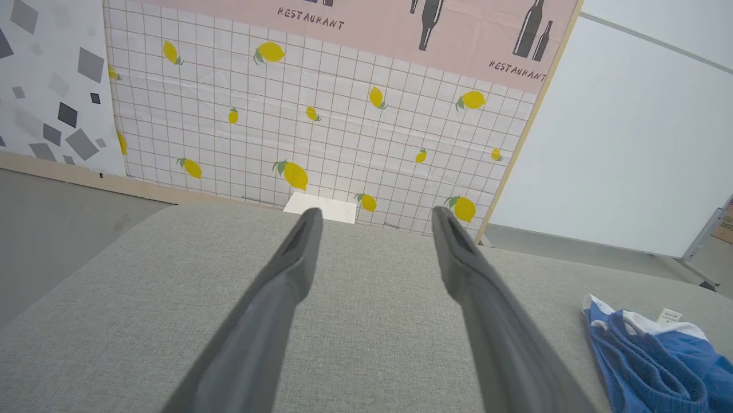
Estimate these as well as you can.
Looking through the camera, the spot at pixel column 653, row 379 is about 0.243 meters away.
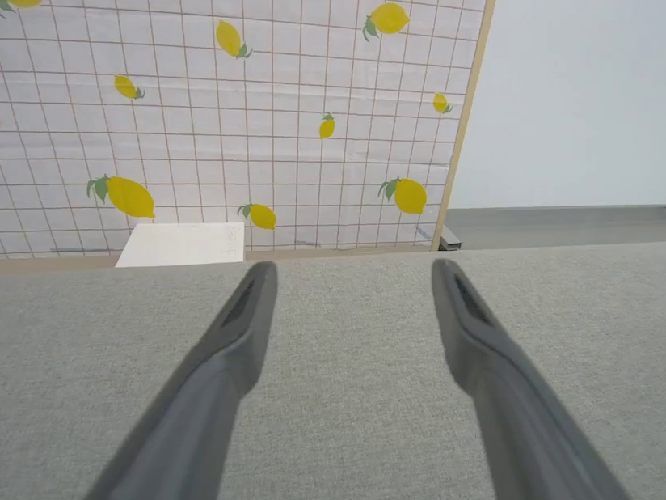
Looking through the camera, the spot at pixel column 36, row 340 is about 0.273 meters away.
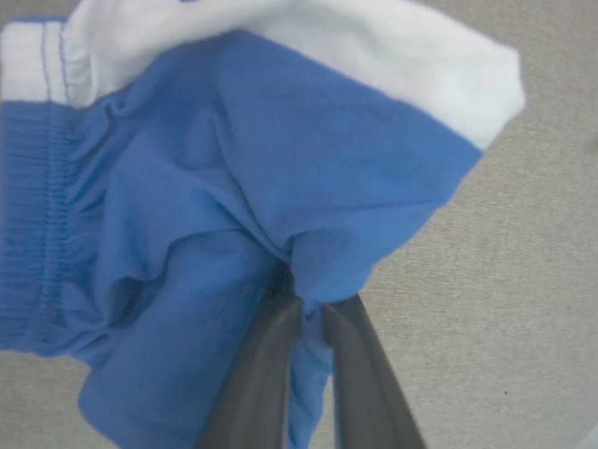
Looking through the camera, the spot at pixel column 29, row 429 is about 0.136 meters away.
